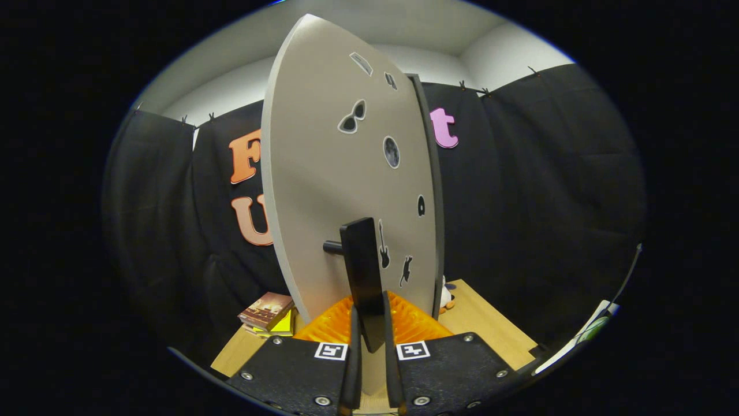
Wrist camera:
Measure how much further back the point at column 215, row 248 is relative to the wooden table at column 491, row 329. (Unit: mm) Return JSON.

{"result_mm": 304}

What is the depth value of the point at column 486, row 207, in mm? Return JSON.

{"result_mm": 883}

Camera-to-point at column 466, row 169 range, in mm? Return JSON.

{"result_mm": 853}

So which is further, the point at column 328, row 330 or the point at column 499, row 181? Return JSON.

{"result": "point at column 499, row 181"}

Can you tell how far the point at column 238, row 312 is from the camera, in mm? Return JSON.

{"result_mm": 795}

